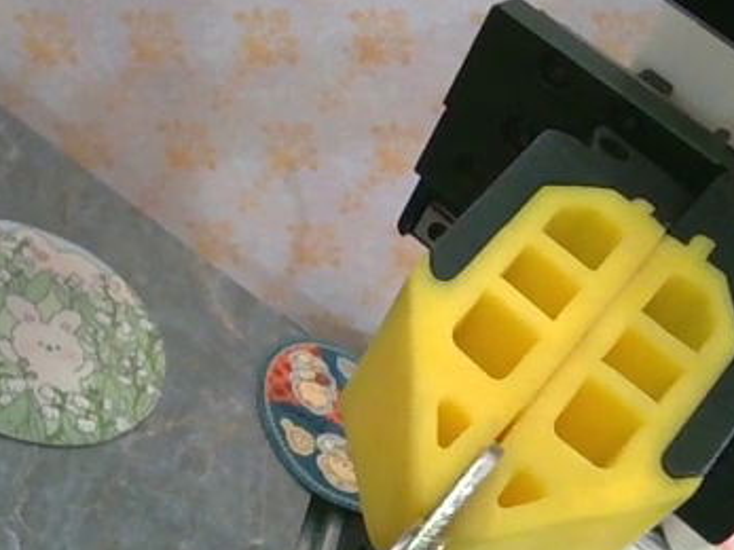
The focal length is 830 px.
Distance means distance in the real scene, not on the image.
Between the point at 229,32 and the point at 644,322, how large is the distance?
0.62 m

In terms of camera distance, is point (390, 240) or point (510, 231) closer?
point (510, 231)

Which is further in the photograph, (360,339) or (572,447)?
(360,339)

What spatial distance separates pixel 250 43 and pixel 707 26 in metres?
0.59

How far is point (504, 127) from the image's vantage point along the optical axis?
0.537 feet

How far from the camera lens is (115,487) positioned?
497 millimetres

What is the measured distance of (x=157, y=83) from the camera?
71.6 centimetres

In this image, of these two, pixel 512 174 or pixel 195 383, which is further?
pixel 195 383

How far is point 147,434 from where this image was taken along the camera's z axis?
0.54 metres

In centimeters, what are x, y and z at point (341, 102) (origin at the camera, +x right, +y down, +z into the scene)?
(-2.1, -14.3, 70.0)

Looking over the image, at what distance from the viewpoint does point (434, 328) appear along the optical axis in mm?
116

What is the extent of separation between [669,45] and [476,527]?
101 millimetres

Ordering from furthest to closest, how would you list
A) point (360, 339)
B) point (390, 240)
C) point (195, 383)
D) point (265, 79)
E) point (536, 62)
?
point (360, 339) > point (390, 240) > point (265, 79) > point (195, 383) > point (536, 62)

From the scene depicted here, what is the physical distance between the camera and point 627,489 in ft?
0.36

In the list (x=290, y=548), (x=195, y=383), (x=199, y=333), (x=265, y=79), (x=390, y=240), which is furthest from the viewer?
(x=390, y=240)

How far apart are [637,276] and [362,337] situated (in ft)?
2.26

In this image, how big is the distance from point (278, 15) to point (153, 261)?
219 mm

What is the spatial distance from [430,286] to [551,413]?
0.03 metres

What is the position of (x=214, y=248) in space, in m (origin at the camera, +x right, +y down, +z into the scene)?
(-0.142, -0.024, 0.784)

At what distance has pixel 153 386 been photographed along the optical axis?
56.7cm

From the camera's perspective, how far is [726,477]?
0.16 m

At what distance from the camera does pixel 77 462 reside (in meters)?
0.49

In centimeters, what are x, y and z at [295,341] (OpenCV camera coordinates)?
(-6.0, 5.7, 70.6)
